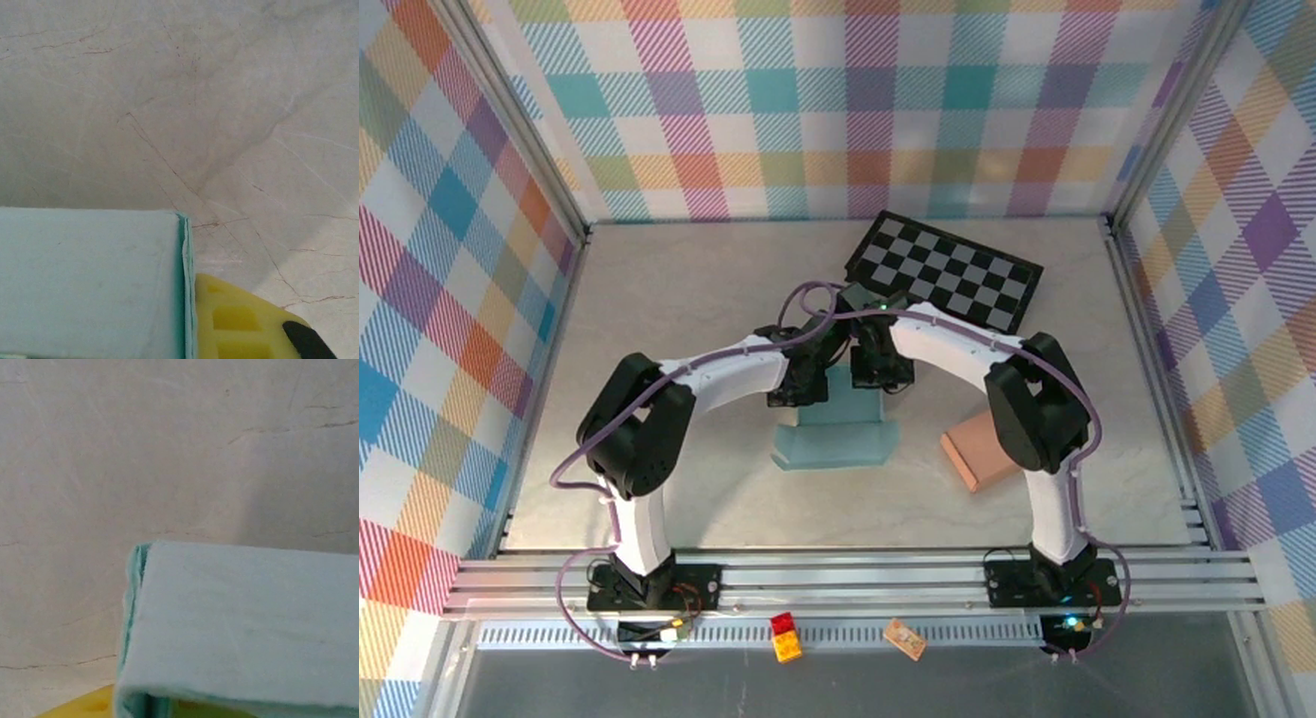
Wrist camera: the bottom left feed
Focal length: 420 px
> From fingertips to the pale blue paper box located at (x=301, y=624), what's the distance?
4.1 centimeters
